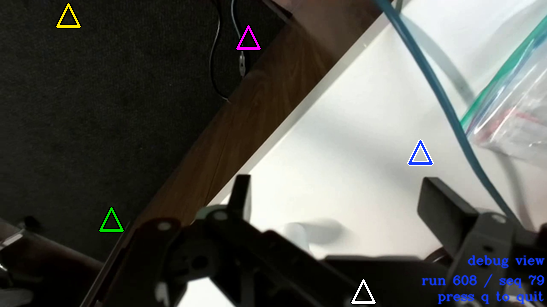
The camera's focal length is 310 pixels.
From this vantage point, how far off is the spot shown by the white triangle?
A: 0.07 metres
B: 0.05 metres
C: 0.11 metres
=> A
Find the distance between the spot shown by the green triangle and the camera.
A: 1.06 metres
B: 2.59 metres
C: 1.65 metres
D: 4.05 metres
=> C
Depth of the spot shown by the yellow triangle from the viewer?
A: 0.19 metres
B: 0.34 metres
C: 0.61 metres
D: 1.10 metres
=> D
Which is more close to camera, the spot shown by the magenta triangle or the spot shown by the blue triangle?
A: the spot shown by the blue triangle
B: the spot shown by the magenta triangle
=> A
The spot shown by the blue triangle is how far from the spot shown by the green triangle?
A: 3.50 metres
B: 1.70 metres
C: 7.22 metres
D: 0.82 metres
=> B
